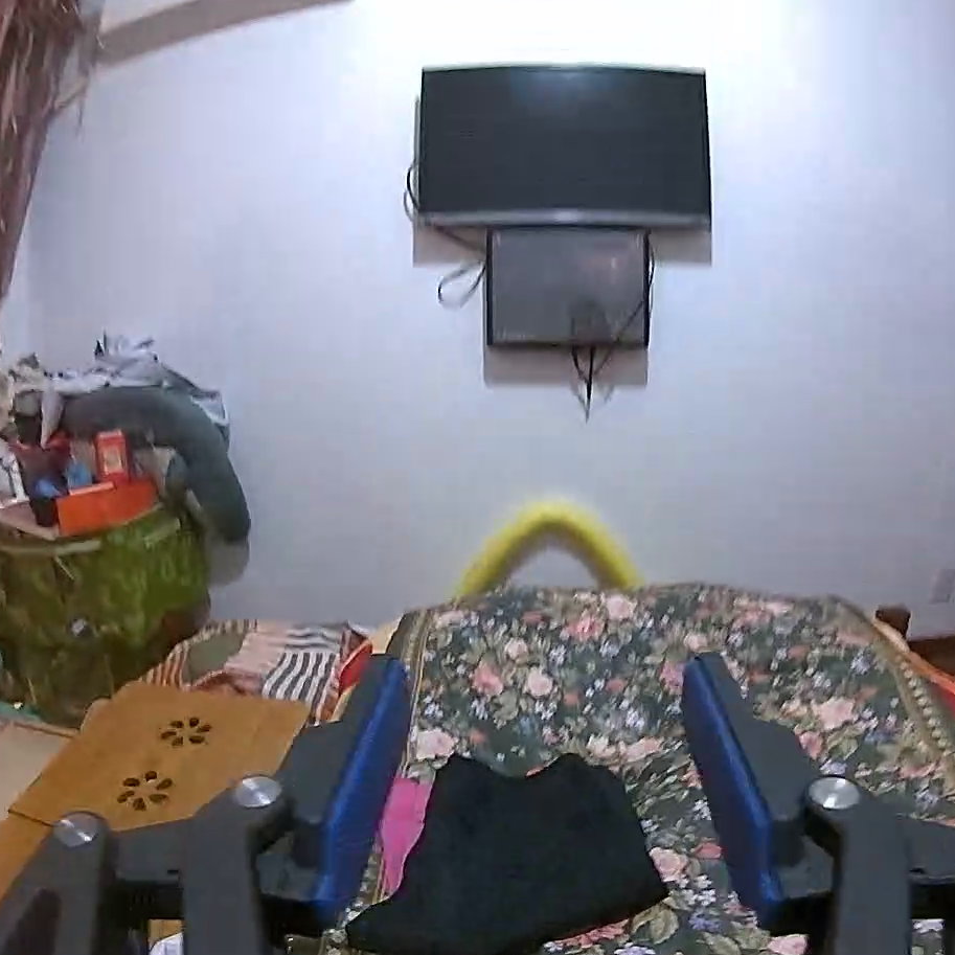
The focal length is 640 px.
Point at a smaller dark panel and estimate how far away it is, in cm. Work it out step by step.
Pixel: (566, 287)
Endpoints: (486, 287), (646, 287)
Span in the image = 646 - 486 = 160 px
Real span: about 38.7 cm
Depth = focal length * real span / span in the image = 640 * 38.7 / 160 = 154.8 cm
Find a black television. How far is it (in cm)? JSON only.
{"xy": [563, 145], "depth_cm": 138.9}
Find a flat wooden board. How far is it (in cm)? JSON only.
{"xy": [178, 763], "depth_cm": 68.2}
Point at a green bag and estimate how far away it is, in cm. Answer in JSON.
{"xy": [93, 595], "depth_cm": 124.9}
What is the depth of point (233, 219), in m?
1.485
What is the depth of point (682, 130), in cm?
138.0
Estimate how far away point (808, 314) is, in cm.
157.8
